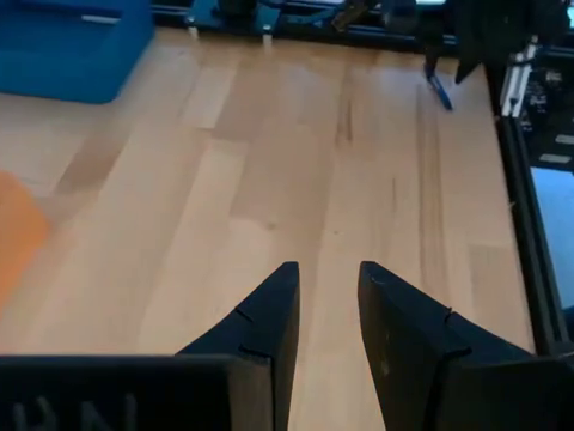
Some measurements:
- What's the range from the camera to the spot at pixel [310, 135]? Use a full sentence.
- The spot at pixel [310, 135] is at a depth of 44.9 cm.
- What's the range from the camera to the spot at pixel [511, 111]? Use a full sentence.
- The spot at pixel [511, 111] is at a depth of 47.2 cm.
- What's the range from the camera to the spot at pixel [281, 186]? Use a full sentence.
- The spot at pixel [281, 186] is at a depth of 40.9 cm.
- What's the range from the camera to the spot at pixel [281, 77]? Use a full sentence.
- The spot at pixel [281, 77] is at a depth of 50.6 cm.
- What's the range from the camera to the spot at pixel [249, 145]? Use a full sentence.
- The spot at pixel [249, 145] is at a depth of 44.0 cm.
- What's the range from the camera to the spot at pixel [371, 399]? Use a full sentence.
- The spot at pixel [371, 399] is at a depth of 29.6 cm.
